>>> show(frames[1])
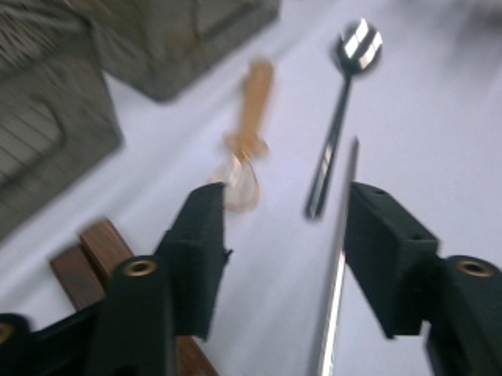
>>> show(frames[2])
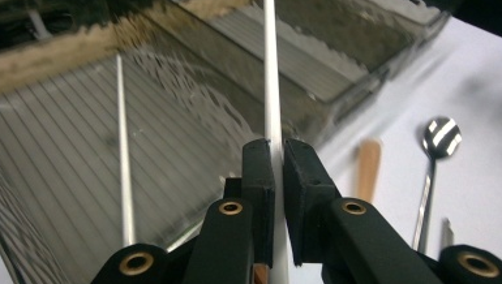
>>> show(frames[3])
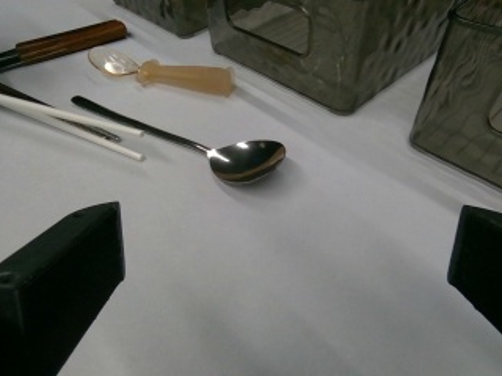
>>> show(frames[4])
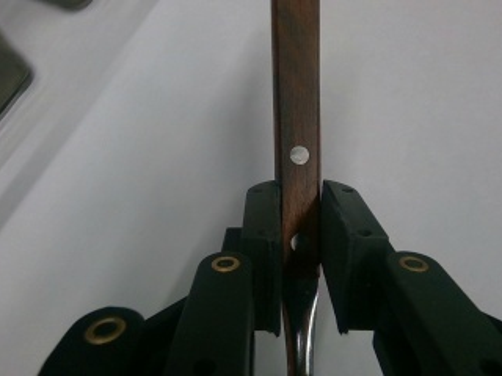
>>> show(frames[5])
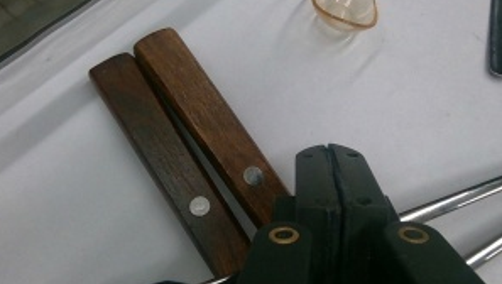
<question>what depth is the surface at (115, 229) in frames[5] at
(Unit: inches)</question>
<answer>It's about 4.6 inches away.</answer>
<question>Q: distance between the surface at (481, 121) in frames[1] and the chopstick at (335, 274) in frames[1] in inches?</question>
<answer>Straight line: 6.9 inches.</answer>
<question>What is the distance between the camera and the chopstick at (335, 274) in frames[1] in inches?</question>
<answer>6.8 inches, roughly.</answer>
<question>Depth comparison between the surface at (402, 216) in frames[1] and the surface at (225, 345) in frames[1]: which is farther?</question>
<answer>Probably the surface at (225, 345) in frames[1].</answer>
